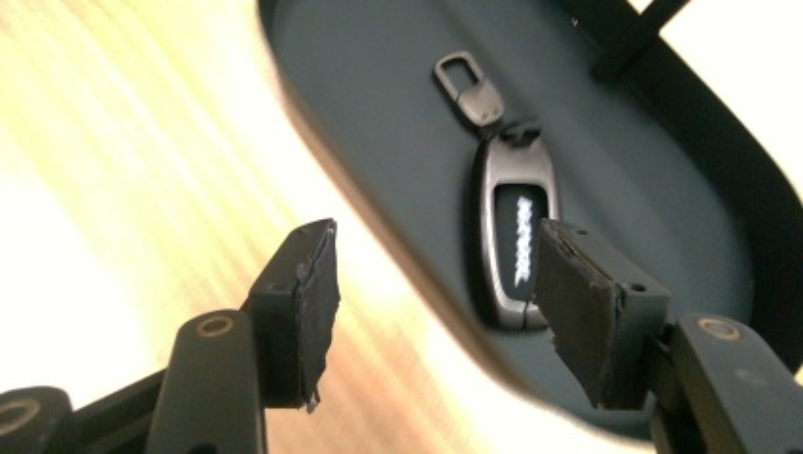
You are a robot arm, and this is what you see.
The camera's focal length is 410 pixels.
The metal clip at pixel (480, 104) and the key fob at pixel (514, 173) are 4 centimeters apart.
